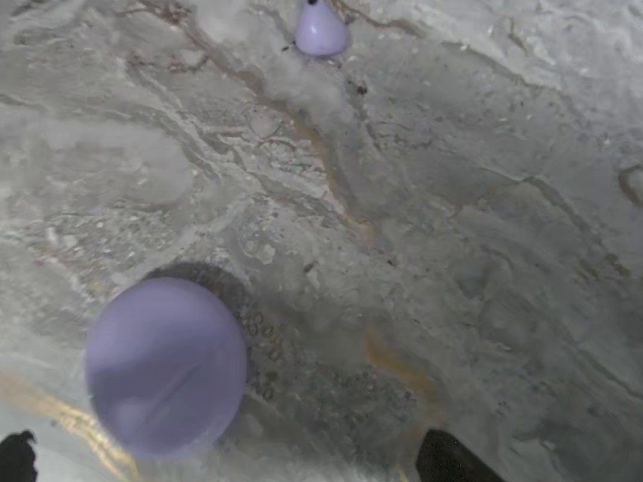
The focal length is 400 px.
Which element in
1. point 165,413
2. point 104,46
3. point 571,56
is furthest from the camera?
point 571,56

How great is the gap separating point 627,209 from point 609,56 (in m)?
0.046

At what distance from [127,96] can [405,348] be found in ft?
0.403

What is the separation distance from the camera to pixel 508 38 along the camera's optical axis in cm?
14.7

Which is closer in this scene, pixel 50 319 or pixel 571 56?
pixel 50 319

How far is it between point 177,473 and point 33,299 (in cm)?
7.4

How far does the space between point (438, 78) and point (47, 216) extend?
14.1 cm

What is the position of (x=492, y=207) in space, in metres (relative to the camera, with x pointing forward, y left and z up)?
(0.143, -0.052, 0.010)

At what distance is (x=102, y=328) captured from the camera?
0.109m

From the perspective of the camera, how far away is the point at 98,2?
0.128 meters

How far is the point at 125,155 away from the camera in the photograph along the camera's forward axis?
0.127 m

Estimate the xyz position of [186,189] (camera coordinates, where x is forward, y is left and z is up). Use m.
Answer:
(0.130, 0.047, 0.017)

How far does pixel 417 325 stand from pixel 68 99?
0.457 ft

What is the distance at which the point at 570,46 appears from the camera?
149mm

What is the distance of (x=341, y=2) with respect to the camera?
14.0 cm

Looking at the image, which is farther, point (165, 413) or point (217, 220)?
point (217, 220)

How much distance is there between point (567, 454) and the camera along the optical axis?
0.468ft

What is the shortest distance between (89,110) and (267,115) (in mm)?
64

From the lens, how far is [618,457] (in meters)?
0.145

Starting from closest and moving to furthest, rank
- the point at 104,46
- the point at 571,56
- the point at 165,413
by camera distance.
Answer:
1. the point at 165,413
2. the point at 104,46
3. the point at 571,56

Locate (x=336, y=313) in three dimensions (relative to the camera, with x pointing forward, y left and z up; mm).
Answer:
(135, -3, -22)

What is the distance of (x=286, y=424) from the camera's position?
0.430ft
